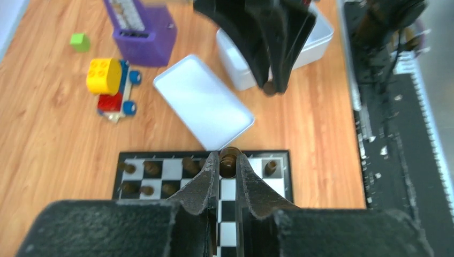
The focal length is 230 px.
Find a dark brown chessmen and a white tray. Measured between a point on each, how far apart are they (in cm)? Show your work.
Dark brown chessmen: at (152, 168), depth ≈ 34.6 cm
White tray: at (216, 117), depth ≈ 41.2 cm
Gap across the image ≈ 12.3 cm
Depth gap = 41.2 − 34.6 = 6.6 cm
Total distance = √(gap across the image² + depth gap²) = √(12.3² + 6.6²) = 14.0 cm
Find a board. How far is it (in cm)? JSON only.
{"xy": [174, 176], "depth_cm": 36.6}
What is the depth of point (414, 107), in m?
0.403
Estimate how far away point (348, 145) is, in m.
0.388
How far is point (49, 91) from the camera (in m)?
0.451
